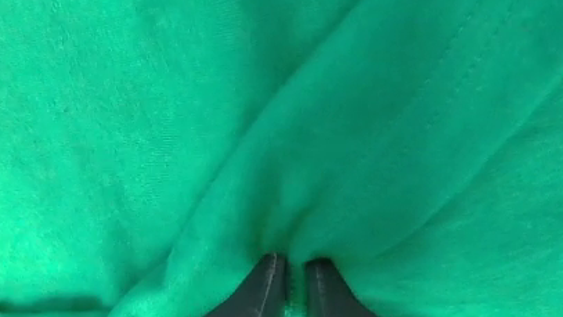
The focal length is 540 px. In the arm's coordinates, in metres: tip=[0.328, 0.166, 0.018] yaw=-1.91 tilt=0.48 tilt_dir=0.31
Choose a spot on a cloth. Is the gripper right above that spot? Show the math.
Cloth: pixel (459, 87)
Spot straight below the gripper: (293, 271)
Offset right in the image: about 0.037 m
Offset up in the image: about 0.055 m
Image right, in the arm's axes = (cos(yaw), sin(yaw)) = (cos(-1.91), sin(-1.91)) = (-0.333, -0.943)
Image up, in the arm's axes = (-sin(yaw), cos(yaw)) = (0.943, -0.333)
Move = offset right * image right + offset up * image up = 0.037 * (-0.333, -0.943) + 0.055 * (0.943, -0.333) = (0.040, -0.053) m
New position = tip + move = (0.328, 0.166) + (0.040, -0.053) = (0.368, 0.113) m
Length of the move = sqrt(0.040^2 + (-0.053)^2) = 0.066 m
Lined up (within 0.02 m)? 0.066 >= 0.02, so no
